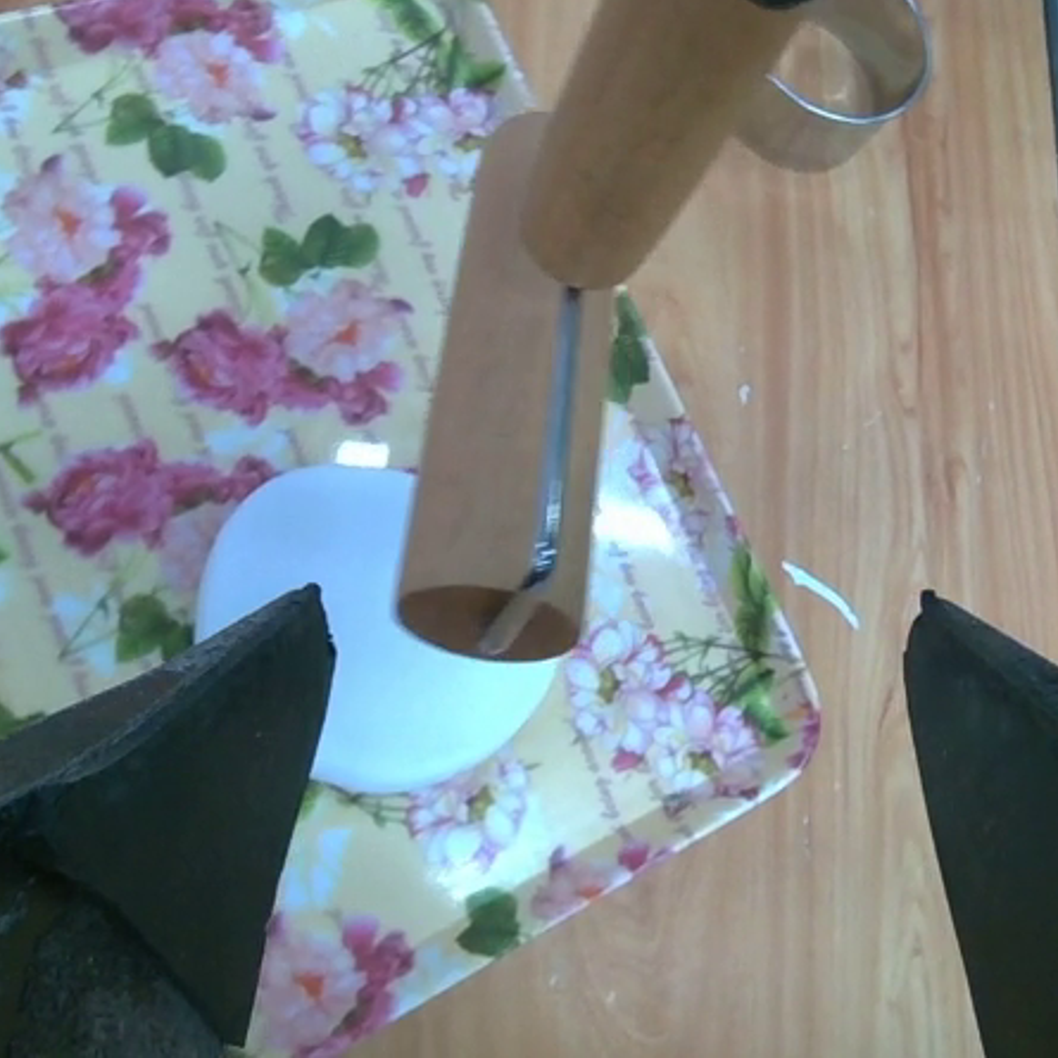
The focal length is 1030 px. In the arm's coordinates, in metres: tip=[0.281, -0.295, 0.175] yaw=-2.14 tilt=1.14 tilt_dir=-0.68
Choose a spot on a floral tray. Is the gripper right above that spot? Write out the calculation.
Floral tray: at (101, 203)
Going straight down, the gripper lands at: (495, 678)
Gap right in the image ≈ -0.119 m
Gap up in the image ≈ 0.130 m
Image right, in the arm's axes = (cos(yaw), sin(yaw)) = (cos(-2.14), sin(-2.14)) = (-0.539, -0.842)
Image up, in the arm's axes = (-sin(yaw), cos(yaw)) = (0.842, -0.539)
Move = gap right × image right + gap up × image up = -0.119 × (-0.539, -0.842) + 0.130 × (0.842, -0.539) = (0.174, 0.030) m
Goal = tip + move = (0.281, -0.295) + (0.174, 0.030) = (0.455, -0.265) m
Length of the move = √(0.174² + 0.030²) = 0.177 m
Lined up (within 0.02 m)? 0.177 ≥ 0.02, so no
